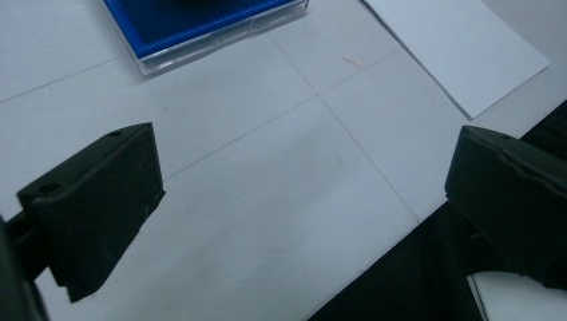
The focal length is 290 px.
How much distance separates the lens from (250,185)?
0.566 feet

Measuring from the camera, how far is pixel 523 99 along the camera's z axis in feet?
0.752

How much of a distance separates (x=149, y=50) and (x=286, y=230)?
0.140 metres

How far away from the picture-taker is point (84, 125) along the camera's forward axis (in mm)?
172

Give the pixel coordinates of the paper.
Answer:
[462, 46]

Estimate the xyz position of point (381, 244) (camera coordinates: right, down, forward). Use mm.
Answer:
(58, 49, 171)

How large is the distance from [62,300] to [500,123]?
29.7cm

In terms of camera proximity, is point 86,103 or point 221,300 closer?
point 221,300

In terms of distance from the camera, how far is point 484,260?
175 millimetres

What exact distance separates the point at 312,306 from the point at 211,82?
15.1 centimetres

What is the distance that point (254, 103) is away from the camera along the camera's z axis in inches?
7.64

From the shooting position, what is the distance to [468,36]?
0.245 m

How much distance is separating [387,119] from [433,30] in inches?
4.09

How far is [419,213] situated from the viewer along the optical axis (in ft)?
0.595

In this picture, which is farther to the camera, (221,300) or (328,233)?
(328,233)

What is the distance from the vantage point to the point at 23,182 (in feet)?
0.508

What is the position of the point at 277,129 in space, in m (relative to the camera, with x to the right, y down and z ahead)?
(-0.004, -0.021, 0.189)

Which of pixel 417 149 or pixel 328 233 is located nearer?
pixel 328 233
